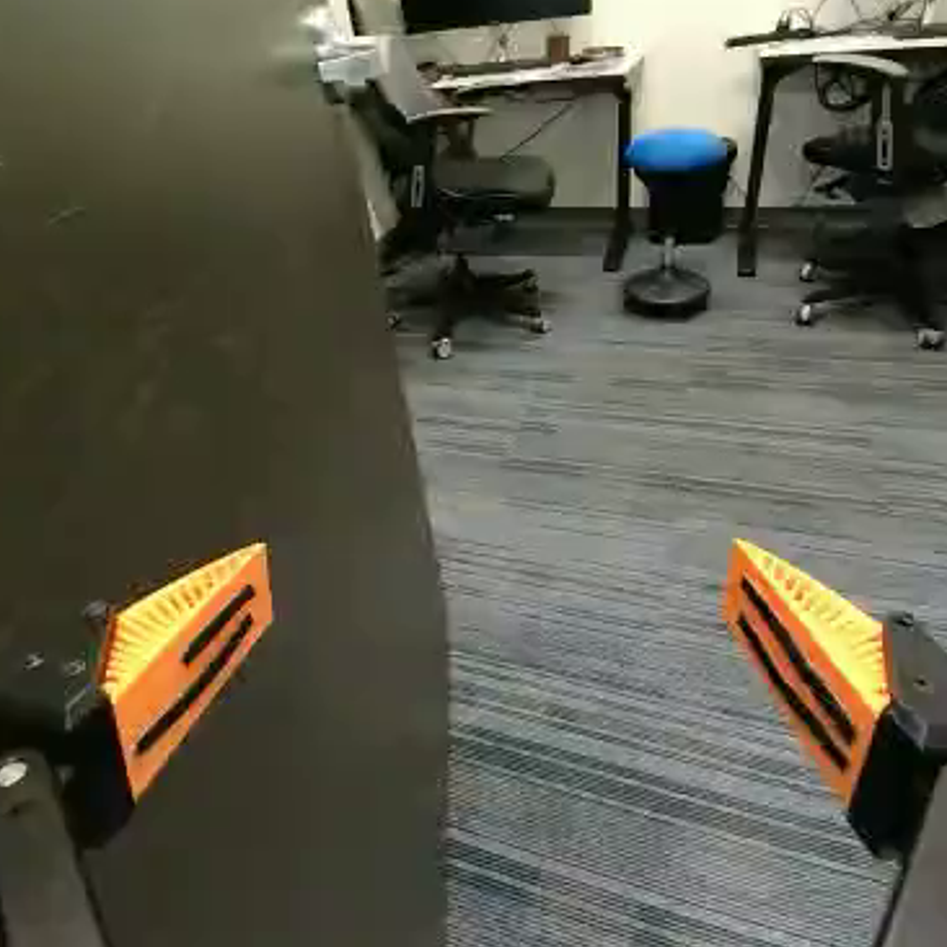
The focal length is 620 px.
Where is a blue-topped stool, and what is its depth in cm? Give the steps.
Pixel: (684, 161)
Edges: (677, 317), (681, 128)
Apparent span = √((681 - 677)² + (317 - 128)²) = 189 px
Actual span ≈ 61.8 cm
Distance from the camera = focal length · actual span / apparent span = 620 · 61.8 / 189 = 202.7 cm
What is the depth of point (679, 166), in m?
1.91
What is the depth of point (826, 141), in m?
1.97
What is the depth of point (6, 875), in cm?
8.8
